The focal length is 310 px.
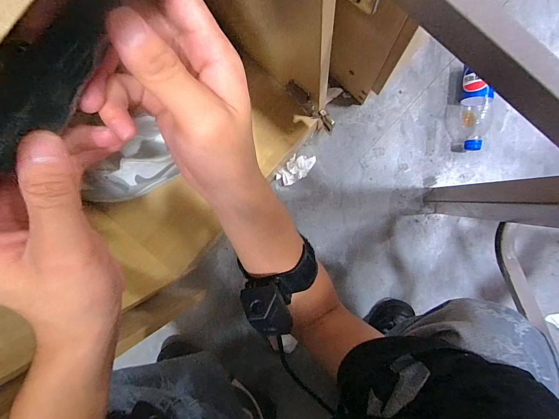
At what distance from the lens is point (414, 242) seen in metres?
0.630

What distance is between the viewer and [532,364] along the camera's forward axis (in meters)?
0.246

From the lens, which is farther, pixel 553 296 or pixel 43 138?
pixel 553 296

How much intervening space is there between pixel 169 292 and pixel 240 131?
0.518m

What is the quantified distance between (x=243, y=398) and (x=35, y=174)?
1.906 ft

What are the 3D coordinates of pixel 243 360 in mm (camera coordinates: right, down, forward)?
(-70, 312, 655)

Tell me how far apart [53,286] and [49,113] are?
0.083m

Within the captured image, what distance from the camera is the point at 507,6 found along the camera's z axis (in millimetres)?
589

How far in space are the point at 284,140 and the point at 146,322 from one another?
360 mm

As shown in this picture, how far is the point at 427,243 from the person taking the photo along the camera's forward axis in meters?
0.624

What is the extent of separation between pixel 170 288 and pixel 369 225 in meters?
0.419

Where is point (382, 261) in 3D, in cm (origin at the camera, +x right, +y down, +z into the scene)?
(21.9, 10.9, 63.8)

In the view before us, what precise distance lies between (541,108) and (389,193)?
0.428 metres

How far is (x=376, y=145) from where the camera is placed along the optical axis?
634 mm

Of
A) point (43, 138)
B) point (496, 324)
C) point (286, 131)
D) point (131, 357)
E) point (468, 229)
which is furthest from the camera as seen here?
point (131, 357)

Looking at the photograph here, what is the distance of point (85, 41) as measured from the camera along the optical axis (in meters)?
0.155

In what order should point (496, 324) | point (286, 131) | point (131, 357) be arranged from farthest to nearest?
point (131, 357)
point (286, 131)
point (496, 324)

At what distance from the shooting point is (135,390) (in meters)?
0.366

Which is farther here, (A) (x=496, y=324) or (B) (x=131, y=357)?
(B) (x=131, y=357)

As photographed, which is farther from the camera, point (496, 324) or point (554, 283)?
point (554, 283)

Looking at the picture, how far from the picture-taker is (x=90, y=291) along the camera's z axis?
17.5 centimetres

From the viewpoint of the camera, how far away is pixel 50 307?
17.2 centimetres

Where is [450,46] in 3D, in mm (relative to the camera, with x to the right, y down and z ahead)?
(131, -125, 228)
